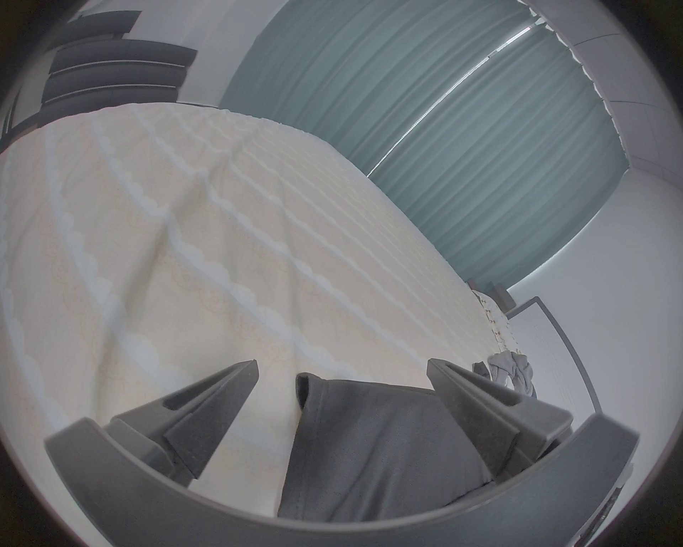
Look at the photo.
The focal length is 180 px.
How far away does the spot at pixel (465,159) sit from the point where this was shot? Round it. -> about 41 in
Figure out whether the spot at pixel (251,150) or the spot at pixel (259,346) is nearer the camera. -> the spot at pixel (259,346)
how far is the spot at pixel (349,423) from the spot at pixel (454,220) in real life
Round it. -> about 63 in
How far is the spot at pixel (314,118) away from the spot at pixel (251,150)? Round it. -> about 51 in
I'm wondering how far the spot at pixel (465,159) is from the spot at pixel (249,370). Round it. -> about 64 in
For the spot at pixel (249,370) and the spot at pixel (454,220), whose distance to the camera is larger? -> the spot at pixel (454,220)
